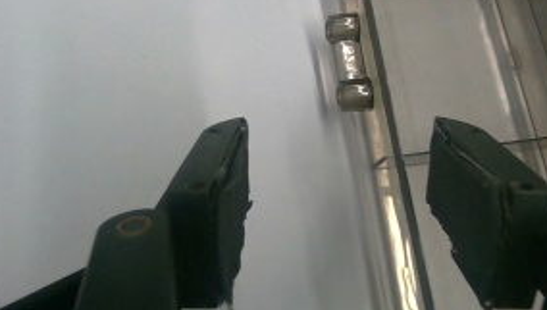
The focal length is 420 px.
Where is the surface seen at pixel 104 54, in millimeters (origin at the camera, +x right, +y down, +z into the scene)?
(-62, -37, 156)

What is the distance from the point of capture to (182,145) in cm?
15.1

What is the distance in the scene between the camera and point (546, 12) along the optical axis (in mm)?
167

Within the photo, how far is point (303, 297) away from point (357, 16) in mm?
99

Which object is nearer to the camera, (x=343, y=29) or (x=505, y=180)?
(x=505, y=180)

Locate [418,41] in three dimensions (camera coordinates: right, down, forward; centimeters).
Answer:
(5.9, -4.6, 16.2)

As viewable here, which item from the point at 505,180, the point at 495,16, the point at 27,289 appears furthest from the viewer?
the point at 495,16

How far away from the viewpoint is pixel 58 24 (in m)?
0.16

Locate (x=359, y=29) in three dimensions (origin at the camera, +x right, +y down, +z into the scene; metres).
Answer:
(0.031, -0.045, 0.145)

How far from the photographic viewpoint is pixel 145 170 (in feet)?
0.49

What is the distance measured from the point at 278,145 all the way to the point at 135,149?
0.05 metres

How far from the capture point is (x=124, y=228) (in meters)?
0.07

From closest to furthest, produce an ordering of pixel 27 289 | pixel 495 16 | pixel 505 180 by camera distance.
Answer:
pixel 505 180 < pixel 27 289 < pixel 495 16

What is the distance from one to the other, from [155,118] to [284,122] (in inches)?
1.81

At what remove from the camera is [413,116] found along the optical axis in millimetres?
156

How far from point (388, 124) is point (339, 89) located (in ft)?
0.08

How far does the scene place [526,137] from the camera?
156mm

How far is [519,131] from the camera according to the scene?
6.15 inches

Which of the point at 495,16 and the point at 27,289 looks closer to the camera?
the point at 27,289

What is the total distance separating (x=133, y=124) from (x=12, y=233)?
0.05 metres

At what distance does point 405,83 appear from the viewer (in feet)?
0.52

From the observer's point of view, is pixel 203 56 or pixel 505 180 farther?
pixel 203 56

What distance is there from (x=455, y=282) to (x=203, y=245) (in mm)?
108
